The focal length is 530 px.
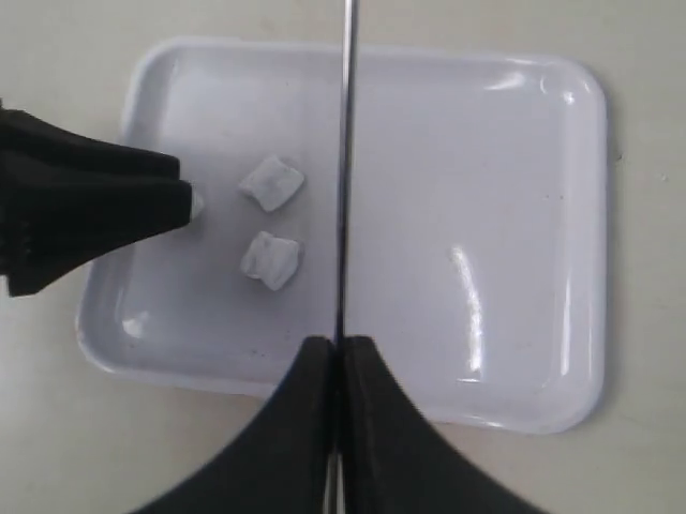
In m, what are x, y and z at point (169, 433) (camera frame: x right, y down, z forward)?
(-0.088, 0.101, 0.272)

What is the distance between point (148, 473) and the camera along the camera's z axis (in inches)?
10.56

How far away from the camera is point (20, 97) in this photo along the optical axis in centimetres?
33.1

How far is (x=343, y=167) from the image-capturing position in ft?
0.967

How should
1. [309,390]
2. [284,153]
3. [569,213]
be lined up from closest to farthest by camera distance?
[309,390] → [569,213] → [284,153]

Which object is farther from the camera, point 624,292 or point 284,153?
point 284,153

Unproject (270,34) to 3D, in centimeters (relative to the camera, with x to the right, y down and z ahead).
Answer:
(-4.3, -12.3, 32.5)

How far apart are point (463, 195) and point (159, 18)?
0.220 metres

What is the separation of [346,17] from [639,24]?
6.63 inches

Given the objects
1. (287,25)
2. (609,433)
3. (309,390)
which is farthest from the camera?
(287,25)

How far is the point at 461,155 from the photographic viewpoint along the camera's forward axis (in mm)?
293

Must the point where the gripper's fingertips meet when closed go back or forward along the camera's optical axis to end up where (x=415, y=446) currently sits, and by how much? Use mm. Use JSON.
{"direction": "back", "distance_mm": 45}

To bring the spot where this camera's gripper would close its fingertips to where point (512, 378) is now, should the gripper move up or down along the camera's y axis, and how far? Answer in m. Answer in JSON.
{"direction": "down", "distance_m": 0.039}

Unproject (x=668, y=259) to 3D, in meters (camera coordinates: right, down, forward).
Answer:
(0.167, 0.012, 0.272)

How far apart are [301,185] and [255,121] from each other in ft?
0.161

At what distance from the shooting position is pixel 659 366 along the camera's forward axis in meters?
0.260

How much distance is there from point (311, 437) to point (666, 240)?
10.36 inches

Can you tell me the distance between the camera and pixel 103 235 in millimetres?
217

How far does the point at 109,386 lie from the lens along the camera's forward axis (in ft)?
0.922

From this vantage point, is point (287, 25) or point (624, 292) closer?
point (624, 292)

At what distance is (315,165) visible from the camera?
29.8cm

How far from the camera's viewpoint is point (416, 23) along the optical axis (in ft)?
1.044

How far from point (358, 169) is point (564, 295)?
0.126 meters

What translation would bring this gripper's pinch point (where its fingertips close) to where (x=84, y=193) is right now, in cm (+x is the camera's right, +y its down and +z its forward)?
(-9.9, -4.8, 8.6)

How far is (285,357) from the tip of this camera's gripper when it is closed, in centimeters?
16.0

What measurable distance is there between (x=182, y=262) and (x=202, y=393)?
71 mm
